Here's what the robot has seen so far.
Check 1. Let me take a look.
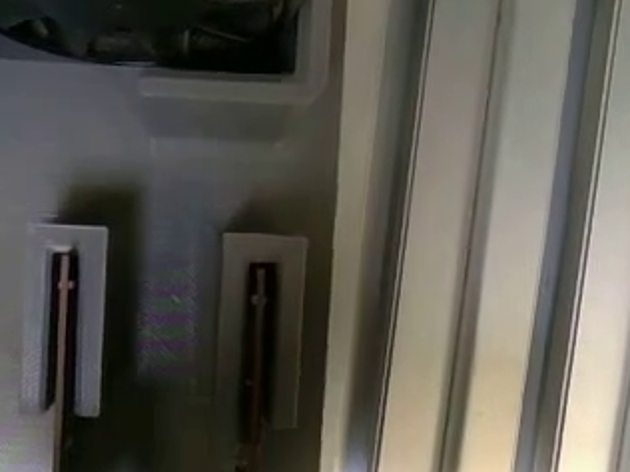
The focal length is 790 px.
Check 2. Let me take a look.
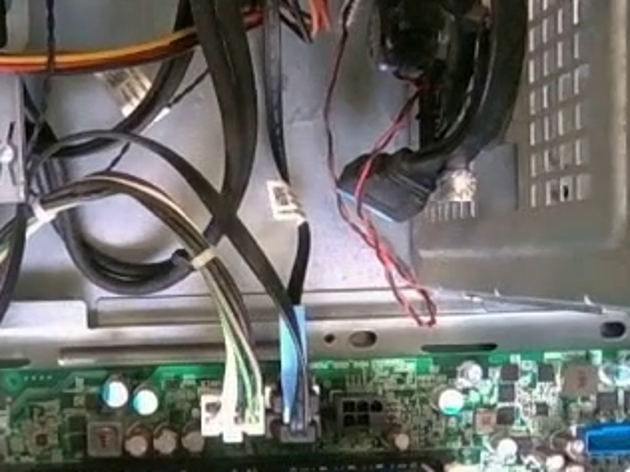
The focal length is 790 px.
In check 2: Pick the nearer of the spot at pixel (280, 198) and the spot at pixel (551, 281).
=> That's the spot at pixel (551, 281).
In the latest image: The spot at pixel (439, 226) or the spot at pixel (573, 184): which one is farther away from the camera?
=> The spot at pixel (439, 226).
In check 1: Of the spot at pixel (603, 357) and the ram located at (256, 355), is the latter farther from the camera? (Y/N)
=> N
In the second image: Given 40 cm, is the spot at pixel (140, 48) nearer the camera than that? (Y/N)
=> Y
